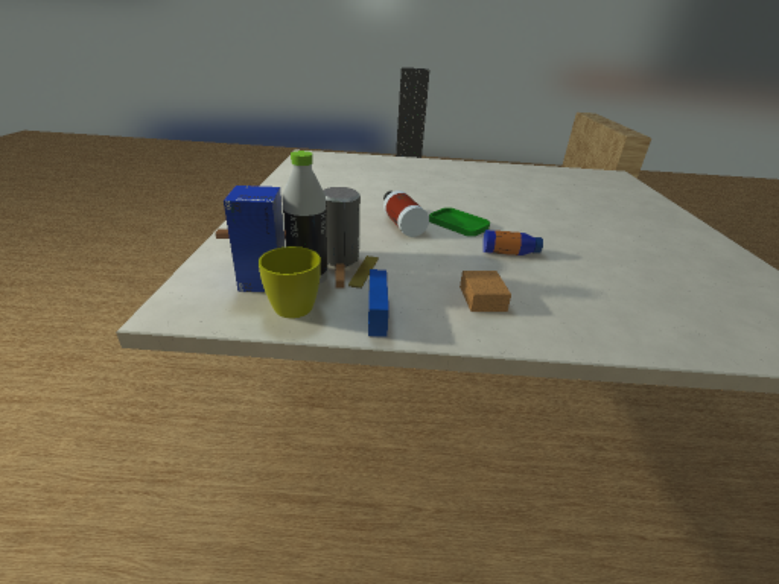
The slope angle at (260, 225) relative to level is 90°.
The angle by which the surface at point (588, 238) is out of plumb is 90°.
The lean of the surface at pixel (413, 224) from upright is 0°.
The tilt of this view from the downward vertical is 58°.
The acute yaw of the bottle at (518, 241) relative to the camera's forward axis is 88°.
